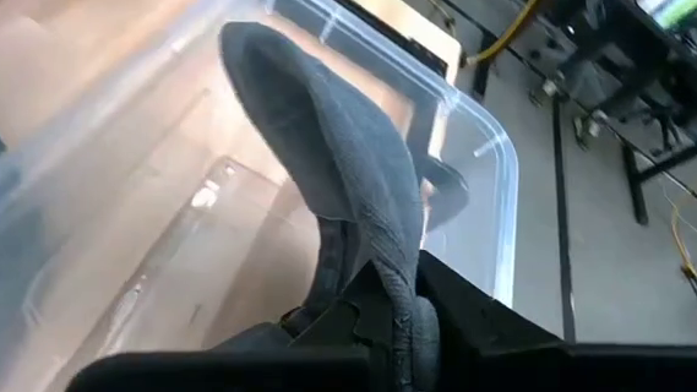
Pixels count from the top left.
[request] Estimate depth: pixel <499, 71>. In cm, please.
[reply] 247.1
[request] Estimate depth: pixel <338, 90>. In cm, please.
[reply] 10.3
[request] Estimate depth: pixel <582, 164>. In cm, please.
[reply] 240.8
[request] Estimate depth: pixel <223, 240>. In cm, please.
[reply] 28.6
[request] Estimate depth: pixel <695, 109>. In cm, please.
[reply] 275.9
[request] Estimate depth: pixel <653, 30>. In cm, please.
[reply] 165.0
